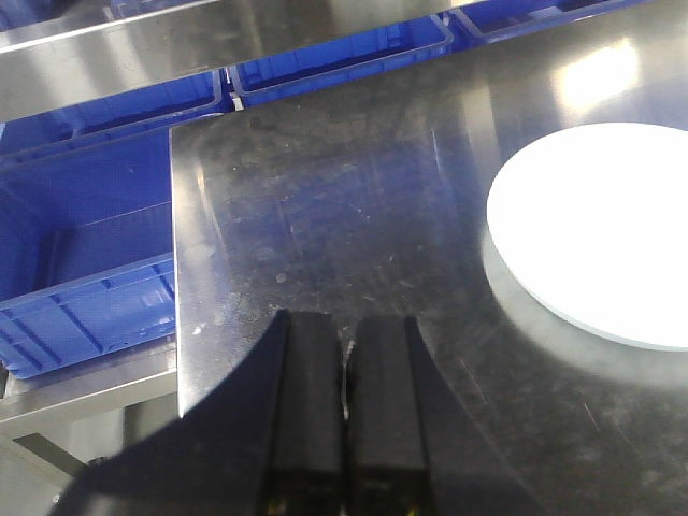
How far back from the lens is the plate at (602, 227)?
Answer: roughly 0.348 metres
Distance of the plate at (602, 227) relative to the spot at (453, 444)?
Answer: roughly 0.318 metres
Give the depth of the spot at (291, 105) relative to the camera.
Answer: roughly 0.506 metres
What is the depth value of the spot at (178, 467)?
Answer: roughly 0.064 metres
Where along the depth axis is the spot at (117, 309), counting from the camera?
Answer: roughly 0.769 metres
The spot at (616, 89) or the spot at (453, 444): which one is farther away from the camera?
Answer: the spot at (616, 89)
